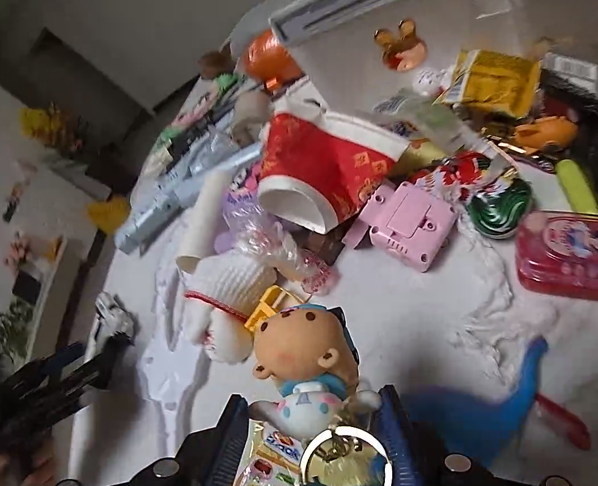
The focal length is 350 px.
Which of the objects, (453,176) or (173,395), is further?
(173,395)

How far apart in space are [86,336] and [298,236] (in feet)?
7.439

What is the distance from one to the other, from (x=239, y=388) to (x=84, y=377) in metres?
0.160

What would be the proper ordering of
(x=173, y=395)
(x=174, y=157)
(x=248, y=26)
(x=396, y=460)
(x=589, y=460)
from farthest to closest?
(x=248, y=26) > (x=174, y=157) > (x=173, y=395) > (x=589, y=460) > (x=396, y=460)

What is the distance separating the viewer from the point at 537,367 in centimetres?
14.2

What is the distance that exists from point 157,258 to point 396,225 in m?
0.303

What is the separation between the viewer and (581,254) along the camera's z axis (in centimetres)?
13.6

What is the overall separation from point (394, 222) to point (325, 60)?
0.533ft

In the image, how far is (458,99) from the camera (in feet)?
0.694

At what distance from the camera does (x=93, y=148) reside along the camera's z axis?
8.033ft

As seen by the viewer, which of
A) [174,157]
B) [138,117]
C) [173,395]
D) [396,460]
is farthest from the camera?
[138,117]

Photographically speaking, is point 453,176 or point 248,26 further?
point 248,26

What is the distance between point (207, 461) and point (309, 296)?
0.177m

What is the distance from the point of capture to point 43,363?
11.67 inches

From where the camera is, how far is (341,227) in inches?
9.50

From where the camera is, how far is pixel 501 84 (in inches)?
7.68

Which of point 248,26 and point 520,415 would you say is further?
point 248,26

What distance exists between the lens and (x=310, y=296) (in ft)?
0.809

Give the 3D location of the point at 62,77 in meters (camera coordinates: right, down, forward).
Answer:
(-2.423, -1.873, 2.724)

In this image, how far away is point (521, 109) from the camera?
0.188 metres

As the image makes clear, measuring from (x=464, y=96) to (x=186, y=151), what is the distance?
365 mm

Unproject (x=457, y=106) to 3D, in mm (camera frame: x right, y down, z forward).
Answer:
(107, -100, 213)

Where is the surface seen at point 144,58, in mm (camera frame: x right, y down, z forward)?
(-1589, -2009, 3035)
